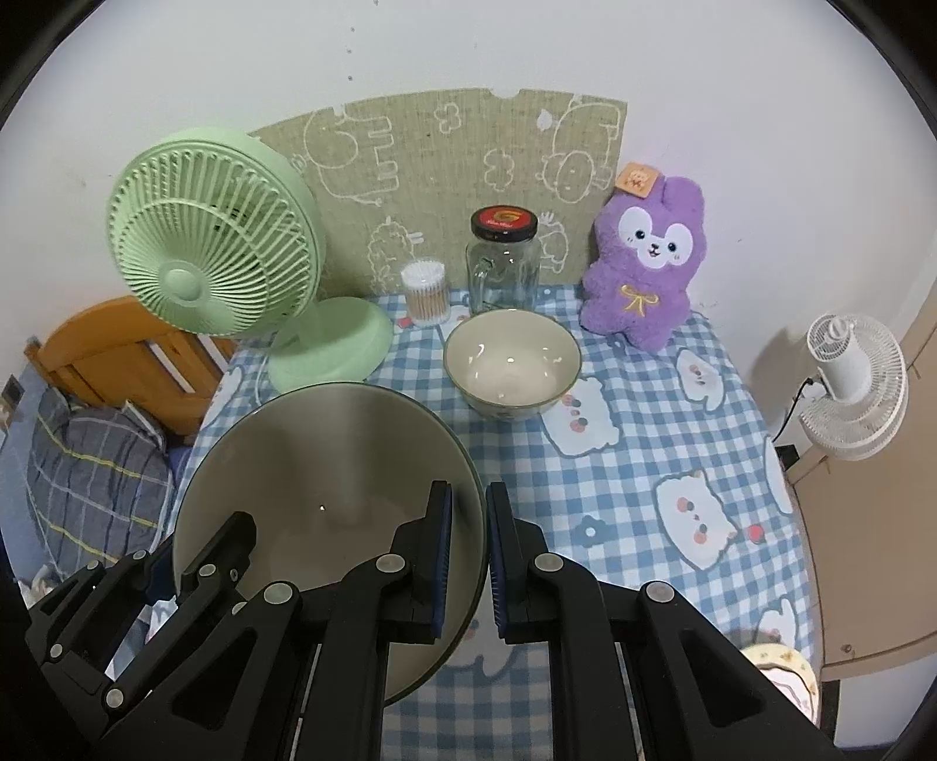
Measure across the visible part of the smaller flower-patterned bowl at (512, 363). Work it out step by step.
Actual size: about 12.3 cm
Opposite edges: (463, 395), (561, 325)
Apparent size = sqrt((561 - 463)^2 + (395 - 325)^2) = 120 px
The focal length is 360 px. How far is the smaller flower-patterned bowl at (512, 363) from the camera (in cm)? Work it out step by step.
Distance = focal length * actual size / apparent size = 360 * 12.3 / 120 = 36.9 cm
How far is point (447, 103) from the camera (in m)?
0.293
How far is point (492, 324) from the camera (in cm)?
36.9
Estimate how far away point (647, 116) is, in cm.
28.3
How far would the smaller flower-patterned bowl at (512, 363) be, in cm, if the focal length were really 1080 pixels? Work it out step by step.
Distance = focal length * actual size / apparent size = 1080 * 12.3 / 120 = 110.7 cm
